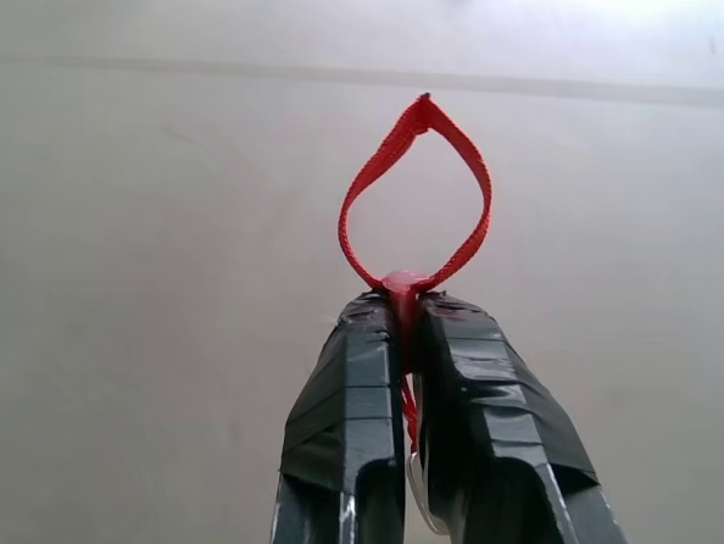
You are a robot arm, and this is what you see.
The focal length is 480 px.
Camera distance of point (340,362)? I'd say 6.8cm.
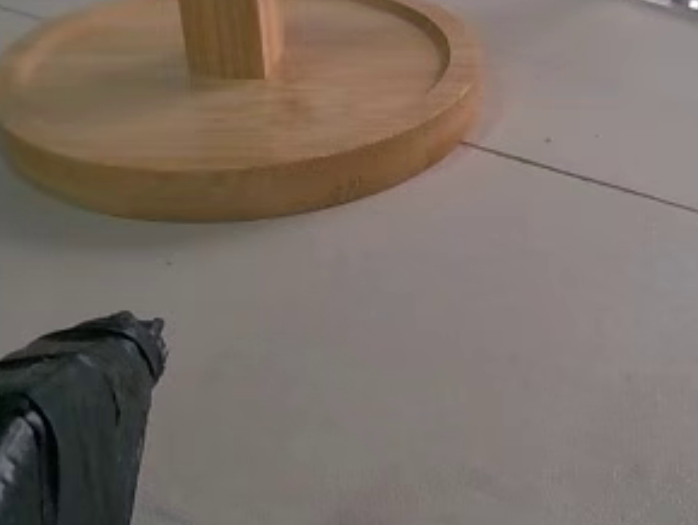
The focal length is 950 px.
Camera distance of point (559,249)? I'd say 19.7cm.
